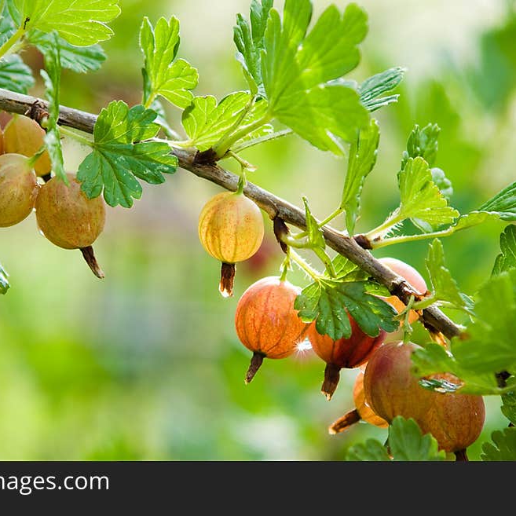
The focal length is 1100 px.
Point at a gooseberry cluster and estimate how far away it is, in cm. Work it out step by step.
Location: (354, 351)
Edges: (199, 228), (472, 443)
Size in the image = √((472 - 199)² + (443 - 228)²) = 347 px
True size ≈ 8.8 cm
Depth = focal length · true size / size in the image = 1100 · 8.8 / 347 = 27.9 cm
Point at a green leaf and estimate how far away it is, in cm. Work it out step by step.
Location: (53, 109)
Edges: (52, 34), (56, 175)
Size in the image = √((56 - 52)² + (175 - 34)²) = 141 px
True size ≈ 3.2 cm
Depth = focal length · true size / size in the image = 1100 · 3.2 / 141 = 25.0 cm
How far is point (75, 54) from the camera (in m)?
0.31
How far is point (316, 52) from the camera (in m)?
0.24
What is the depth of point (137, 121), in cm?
26.8
